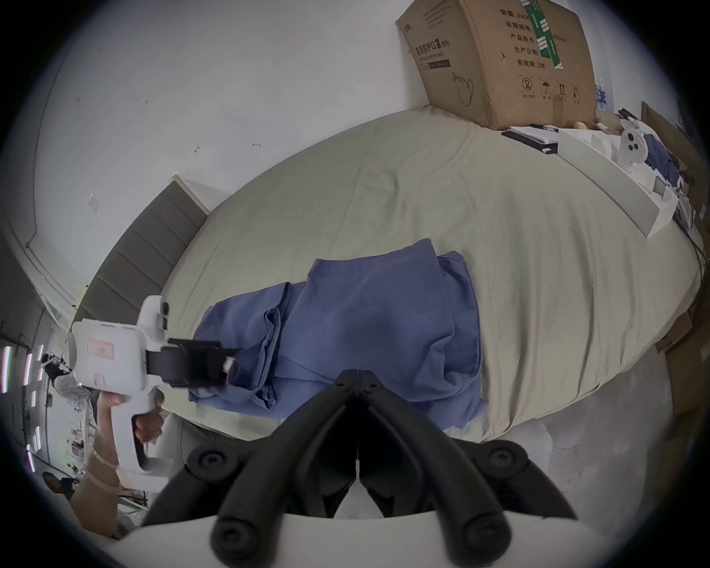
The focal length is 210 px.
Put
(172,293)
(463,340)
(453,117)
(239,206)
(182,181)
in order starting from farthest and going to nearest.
1. (182,181)
2. (239,206)
3. (172,293)
4. (453,117)
5. (463,340)

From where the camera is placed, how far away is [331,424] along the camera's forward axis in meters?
0.065

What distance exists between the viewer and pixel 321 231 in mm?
372

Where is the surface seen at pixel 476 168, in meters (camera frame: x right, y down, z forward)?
(0.229, -0.220, 0.317)

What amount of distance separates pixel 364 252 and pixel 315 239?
0.372ft

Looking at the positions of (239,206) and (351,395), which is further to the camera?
(239,206)

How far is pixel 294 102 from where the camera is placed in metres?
0.759

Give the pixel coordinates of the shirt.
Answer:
(368,325)

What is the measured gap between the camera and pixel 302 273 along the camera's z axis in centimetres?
32.6

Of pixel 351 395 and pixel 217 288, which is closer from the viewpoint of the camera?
pixel 351 395

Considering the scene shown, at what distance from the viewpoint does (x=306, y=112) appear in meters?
0.810

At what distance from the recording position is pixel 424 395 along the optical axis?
144mm

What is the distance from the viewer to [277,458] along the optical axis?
4.4cm

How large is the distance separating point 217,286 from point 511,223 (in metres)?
0.589

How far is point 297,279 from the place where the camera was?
32.2 cm

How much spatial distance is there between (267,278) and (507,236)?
383 mm

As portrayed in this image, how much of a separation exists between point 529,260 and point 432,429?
0.235m

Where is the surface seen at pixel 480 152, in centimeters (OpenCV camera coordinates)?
(27.1, -28.5, 34.3)
